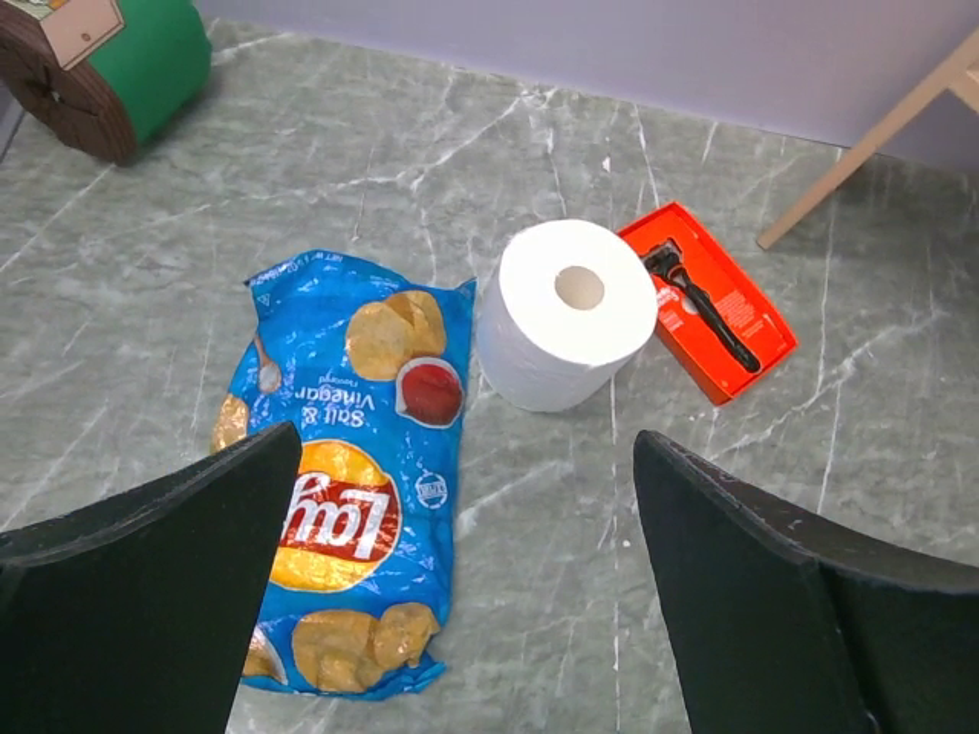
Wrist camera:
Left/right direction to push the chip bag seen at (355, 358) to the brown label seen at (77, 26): left.
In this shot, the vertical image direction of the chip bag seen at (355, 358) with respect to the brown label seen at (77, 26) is down.
